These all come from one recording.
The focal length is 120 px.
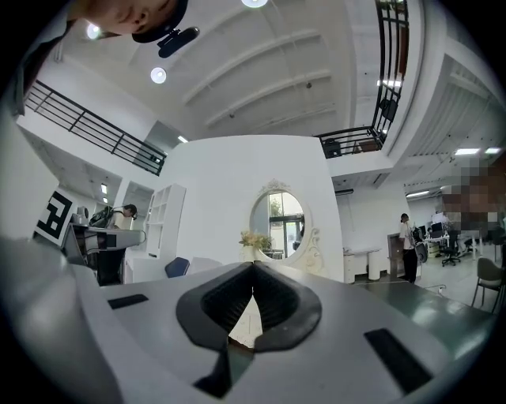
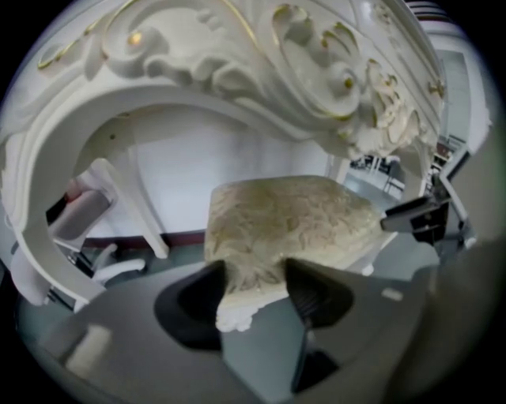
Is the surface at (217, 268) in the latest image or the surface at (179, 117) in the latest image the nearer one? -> surface at (217, 268) in the latest image
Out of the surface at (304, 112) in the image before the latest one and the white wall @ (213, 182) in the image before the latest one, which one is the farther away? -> surface at (304, 112) in the image before the latest one
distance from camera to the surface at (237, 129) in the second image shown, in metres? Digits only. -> 0.38
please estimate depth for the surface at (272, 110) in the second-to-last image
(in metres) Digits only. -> 3.90
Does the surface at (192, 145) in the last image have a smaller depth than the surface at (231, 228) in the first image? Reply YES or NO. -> YES.
